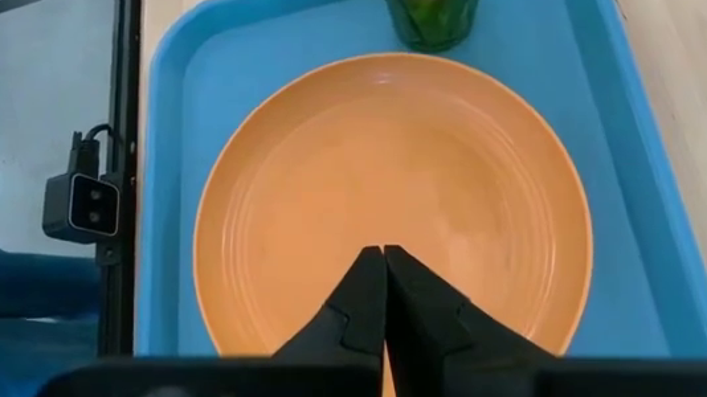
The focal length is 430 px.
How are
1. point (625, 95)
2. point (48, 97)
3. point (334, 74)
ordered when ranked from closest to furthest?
1. point (625, 95)
2. point (334, 74)
3. point (48, 97)

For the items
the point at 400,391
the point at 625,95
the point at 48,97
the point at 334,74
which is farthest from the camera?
the point at 48,97

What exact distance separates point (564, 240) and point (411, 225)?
9.4cm

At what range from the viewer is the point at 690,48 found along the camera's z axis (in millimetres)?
289

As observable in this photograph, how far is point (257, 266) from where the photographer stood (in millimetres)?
310

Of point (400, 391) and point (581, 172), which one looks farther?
point (581, 172)

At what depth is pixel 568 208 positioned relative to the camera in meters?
0.26

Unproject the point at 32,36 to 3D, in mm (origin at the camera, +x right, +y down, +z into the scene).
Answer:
(-1350, -682, 1756)

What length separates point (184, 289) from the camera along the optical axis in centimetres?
32.8

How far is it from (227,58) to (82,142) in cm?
13.9

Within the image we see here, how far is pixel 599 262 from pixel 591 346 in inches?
1.95

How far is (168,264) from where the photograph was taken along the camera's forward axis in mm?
329

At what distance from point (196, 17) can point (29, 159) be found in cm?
162.4

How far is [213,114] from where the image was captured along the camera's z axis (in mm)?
364

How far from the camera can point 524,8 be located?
1.055 feet

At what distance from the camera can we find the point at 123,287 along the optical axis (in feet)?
1.10

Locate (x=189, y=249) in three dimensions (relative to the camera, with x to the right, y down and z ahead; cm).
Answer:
(-13.0, 4.0, 33.7)

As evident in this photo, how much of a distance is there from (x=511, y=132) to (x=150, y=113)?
0.939 feet

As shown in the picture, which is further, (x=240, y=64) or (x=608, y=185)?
(x=240, y=64)

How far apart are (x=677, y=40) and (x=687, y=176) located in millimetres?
97

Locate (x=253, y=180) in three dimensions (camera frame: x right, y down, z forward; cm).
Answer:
(-7.7, -1.4, 32.9)

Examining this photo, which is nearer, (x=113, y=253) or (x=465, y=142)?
(x=465, y=142)

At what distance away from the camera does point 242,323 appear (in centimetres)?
29.0
